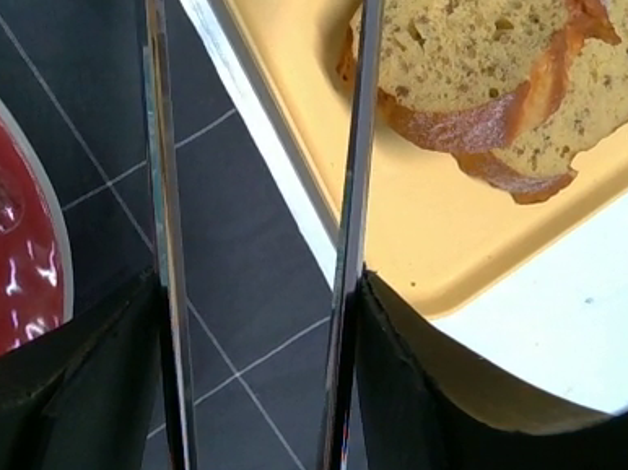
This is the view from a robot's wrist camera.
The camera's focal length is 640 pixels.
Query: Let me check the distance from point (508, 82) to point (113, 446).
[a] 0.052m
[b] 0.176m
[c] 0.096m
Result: b
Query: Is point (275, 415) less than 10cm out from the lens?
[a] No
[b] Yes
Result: a
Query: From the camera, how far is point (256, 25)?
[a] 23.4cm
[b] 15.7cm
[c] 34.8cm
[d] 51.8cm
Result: a
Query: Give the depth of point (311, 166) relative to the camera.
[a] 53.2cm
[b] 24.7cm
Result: b
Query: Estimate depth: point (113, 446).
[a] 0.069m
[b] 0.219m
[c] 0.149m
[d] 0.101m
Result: d
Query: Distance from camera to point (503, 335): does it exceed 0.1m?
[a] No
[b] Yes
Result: b
